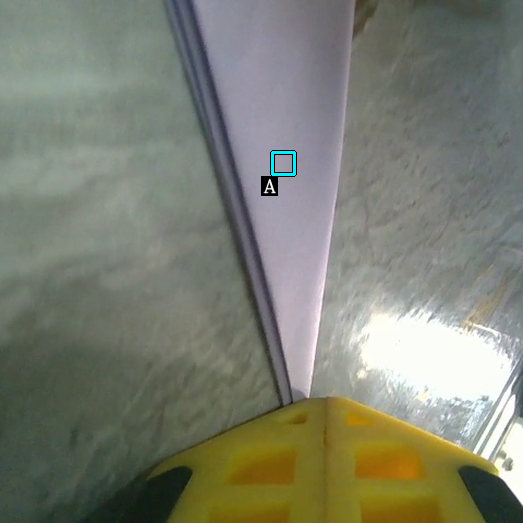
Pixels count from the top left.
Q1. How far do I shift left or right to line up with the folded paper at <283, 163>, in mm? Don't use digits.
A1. Left by seven millimetres.

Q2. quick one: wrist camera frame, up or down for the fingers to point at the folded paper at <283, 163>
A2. Up.

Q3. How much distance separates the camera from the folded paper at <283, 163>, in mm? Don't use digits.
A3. Seventy millimetres.

